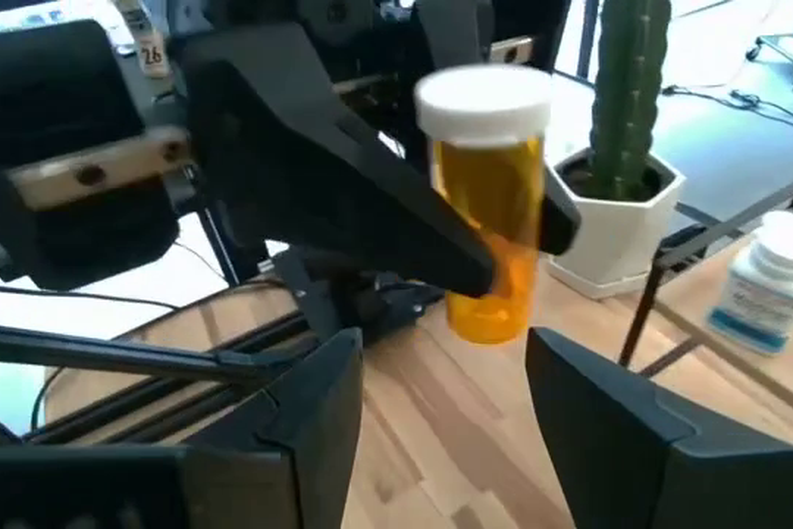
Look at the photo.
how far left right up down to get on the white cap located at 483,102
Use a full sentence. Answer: To point right at the white cap located at 483,102, I need to shift 0.2 cm to the right and 5.4 cm up.
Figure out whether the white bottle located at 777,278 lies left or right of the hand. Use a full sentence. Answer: To grasp the white bottle located at 777,278, the jaws have to slide right.
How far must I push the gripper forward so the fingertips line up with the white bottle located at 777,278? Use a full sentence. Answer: Along the gripper's pointing direction, the white bottle located at 777,278 lies ahead of the fingertips by 17.6 cm.
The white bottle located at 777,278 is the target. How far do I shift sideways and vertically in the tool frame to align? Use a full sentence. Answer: The in-plane displacement from the gripper axis to the white bottle located at 777,278 amounts to 22.1 cm to the right and 5.5 cm down.
